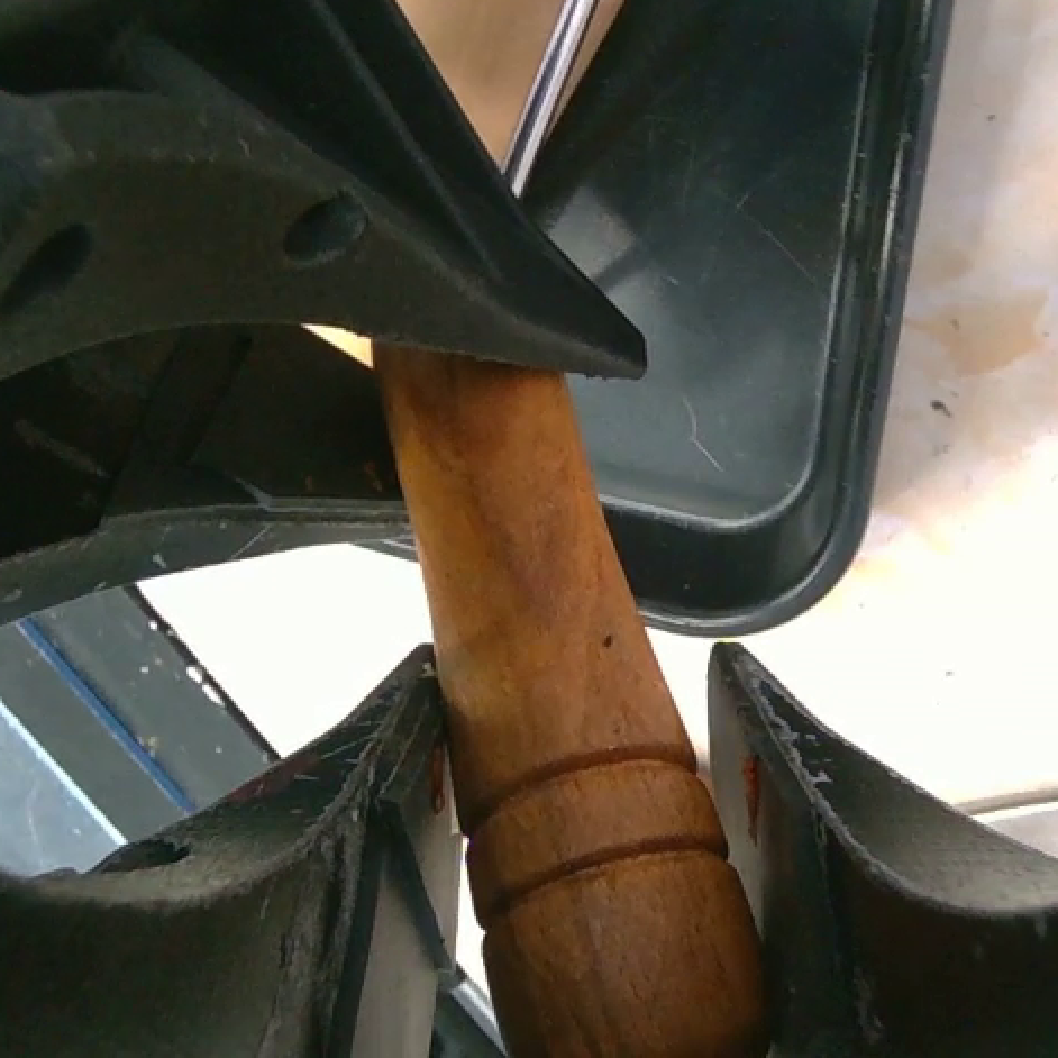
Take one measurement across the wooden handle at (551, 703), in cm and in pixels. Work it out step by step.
Physical size: about 2.5 cm
Opposite edges: (450, 723), (664, 681)
Size in the image = sqrt((664 - 450)^2 + (723 - 681)^2) = 218 px
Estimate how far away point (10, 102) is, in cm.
5.0
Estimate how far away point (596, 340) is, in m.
0.140
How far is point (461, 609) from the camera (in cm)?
11.9
